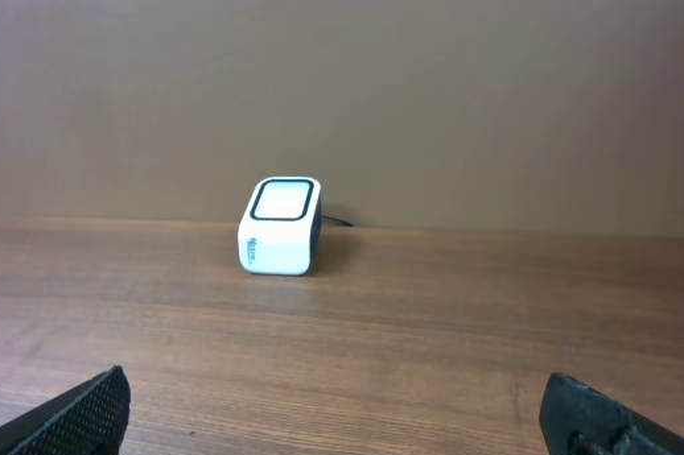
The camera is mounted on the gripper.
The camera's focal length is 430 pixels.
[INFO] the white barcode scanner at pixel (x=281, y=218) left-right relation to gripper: left
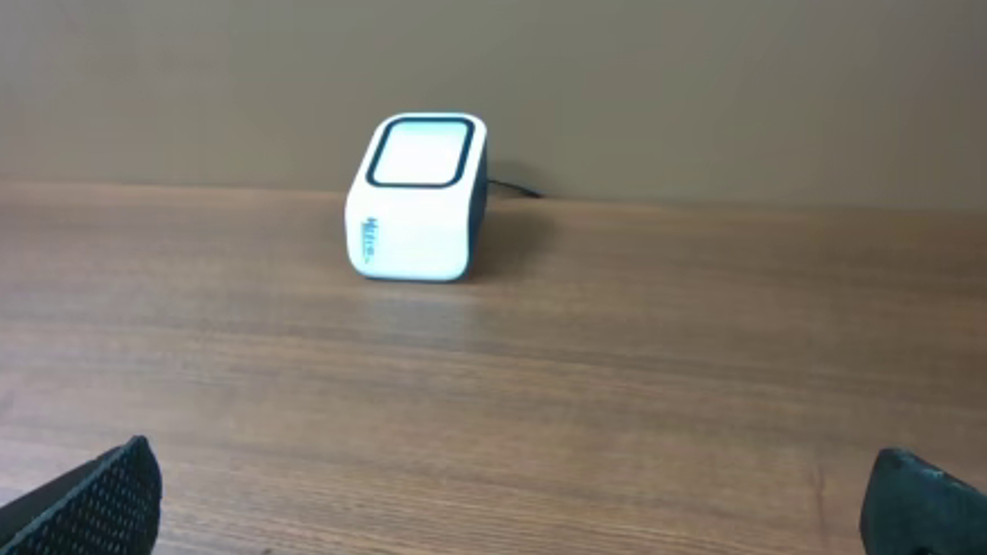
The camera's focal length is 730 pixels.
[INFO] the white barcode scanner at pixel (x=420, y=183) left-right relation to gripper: left
